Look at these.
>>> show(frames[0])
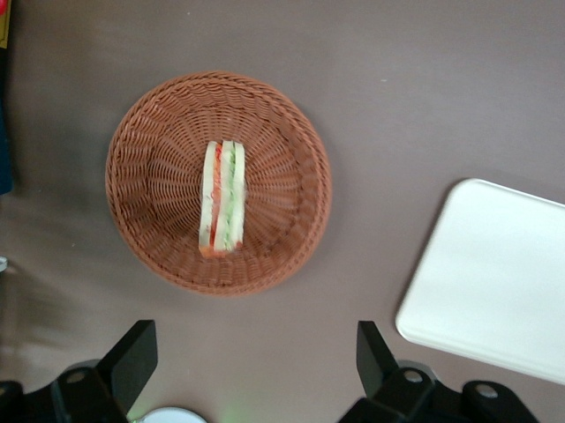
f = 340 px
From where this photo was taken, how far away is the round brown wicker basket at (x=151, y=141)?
469 millimetres
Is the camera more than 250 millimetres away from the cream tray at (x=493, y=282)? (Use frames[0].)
yes
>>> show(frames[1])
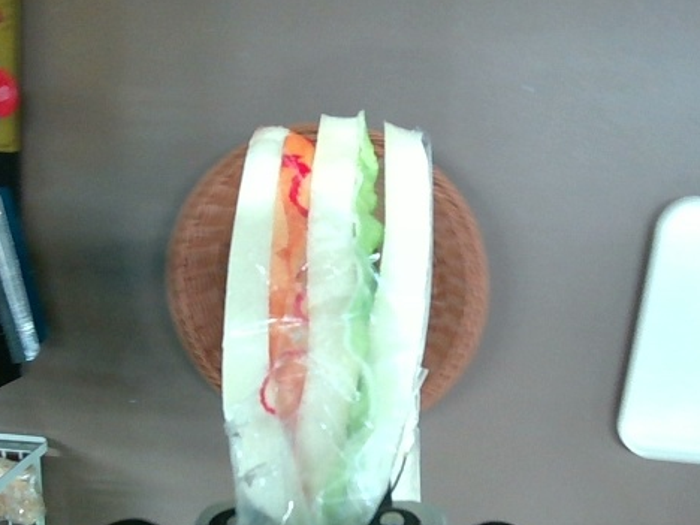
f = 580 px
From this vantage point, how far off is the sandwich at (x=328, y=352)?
120 millimetres
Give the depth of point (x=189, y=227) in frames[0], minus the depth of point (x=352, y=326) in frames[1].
379 millimetres
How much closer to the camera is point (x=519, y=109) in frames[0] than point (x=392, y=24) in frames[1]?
89 millimetres
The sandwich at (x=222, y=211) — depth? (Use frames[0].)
403 millimetres
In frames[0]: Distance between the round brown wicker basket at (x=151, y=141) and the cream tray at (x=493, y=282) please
536 millimetres
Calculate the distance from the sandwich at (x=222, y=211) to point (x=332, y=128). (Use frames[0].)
189 millimetres
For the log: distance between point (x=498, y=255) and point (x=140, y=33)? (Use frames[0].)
584 millimetres
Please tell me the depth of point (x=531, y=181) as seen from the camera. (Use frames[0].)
472 millimetres
